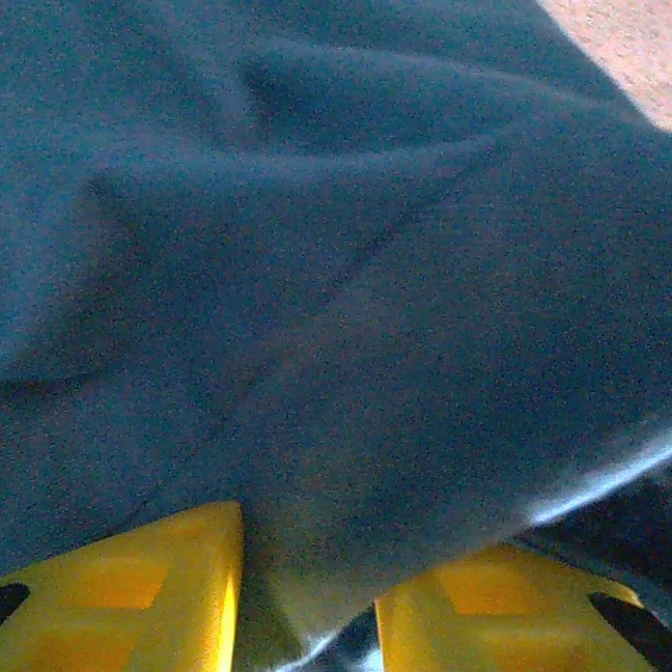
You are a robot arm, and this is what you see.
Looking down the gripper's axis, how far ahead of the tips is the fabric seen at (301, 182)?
Close to 4.3 cm.
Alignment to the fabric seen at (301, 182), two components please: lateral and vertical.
The offset is 0.2 cm to the left and 5.1 cm up.
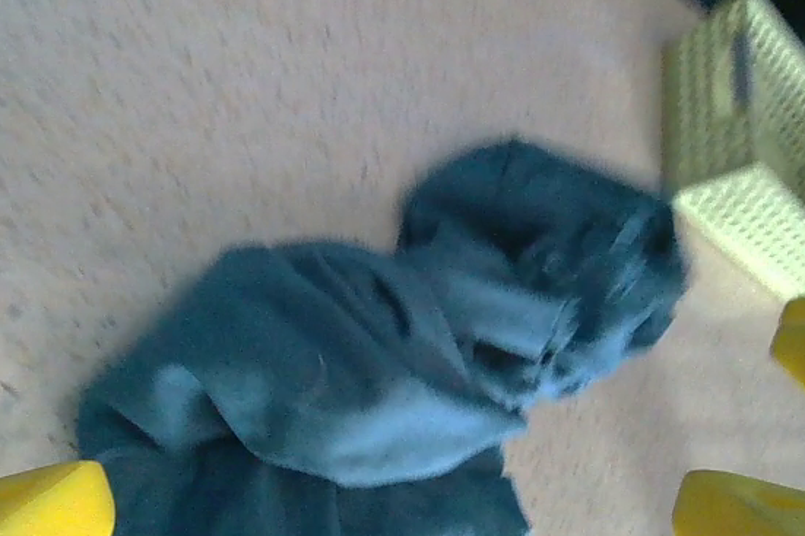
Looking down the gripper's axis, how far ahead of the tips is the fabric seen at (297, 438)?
Close to 7.0 cm.
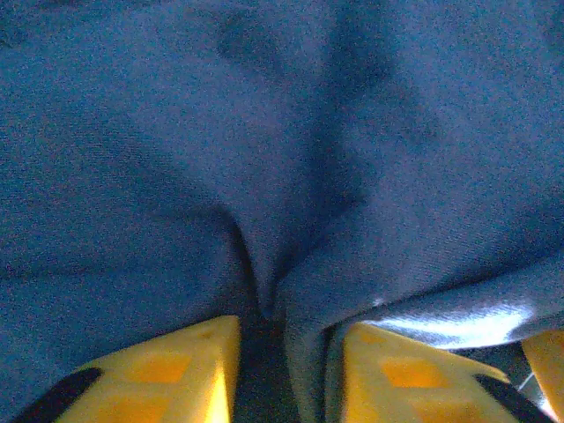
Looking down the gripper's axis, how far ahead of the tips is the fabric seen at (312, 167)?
Close to 2.3 cm.
